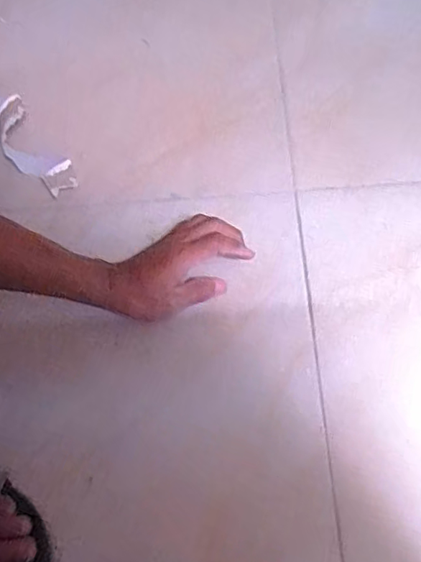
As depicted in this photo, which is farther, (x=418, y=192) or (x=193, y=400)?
(x=418, y=192)

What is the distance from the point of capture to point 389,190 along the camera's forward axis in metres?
0.604

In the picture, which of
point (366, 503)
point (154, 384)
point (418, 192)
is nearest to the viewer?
point (366, 503)

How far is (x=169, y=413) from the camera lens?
1.682 feet

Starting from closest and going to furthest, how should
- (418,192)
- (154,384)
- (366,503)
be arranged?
(366,503) → (154,384) → (418,192)

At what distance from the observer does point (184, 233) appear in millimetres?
527

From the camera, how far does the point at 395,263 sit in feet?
1.845

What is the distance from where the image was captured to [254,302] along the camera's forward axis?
0.534 meters

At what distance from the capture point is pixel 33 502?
0.471 meters

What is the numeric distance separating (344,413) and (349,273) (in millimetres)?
142

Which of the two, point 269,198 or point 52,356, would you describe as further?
point 269,198

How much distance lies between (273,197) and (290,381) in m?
0.209

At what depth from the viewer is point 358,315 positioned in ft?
1.792

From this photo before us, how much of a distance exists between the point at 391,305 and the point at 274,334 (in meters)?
0.124

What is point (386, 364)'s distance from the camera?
1.695 feet

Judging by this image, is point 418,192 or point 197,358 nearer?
point 197,358

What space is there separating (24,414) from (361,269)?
0.357 meters

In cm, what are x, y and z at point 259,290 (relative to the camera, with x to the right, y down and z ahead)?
(4.8, 0.9, 53.6)

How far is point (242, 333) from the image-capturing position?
52.6 centimetres

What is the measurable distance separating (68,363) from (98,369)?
29mm

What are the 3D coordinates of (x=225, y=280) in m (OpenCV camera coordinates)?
(0.014, -0.001, 0.531)

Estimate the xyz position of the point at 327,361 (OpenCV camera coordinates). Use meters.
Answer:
(0.112, 0.076, 0.525)

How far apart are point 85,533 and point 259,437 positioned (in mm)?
165
